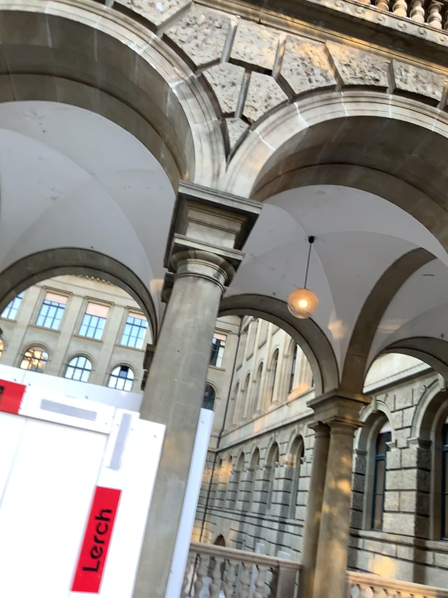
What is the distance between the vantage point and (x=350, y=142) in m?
4.57

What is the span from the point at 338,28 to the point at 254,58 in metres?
0.98

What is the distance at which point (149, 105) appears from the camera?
4.43 meters

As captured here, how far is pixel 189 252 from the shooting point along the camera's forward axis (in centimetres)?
345

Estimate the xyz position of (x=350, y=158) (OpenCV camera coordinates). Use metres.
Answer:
(1.23, -1.30, 4.82)

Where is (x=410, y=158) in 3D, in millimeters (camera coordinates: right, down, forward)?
(1747, -1247, 4633)

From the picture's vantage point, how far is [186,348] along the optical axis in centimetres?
319

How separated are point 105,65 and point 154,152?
86 centimetres

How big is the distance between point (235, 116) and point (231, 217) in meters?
0.93

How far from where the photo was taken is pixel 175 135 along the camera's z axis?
14.6ft

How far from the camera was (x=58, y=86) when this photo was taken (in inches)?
186

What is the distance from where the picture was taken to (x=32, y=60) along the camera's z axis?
443 centimetres

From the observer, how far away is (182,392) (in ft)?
10.2

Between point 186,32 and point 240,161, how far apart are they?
1.25 m

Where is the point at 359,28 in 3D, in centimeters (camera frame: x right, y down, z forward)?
(124, -241, 453)

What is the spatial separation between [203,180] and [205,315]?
1.06 metres

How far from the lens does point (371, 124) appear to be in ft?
14.3
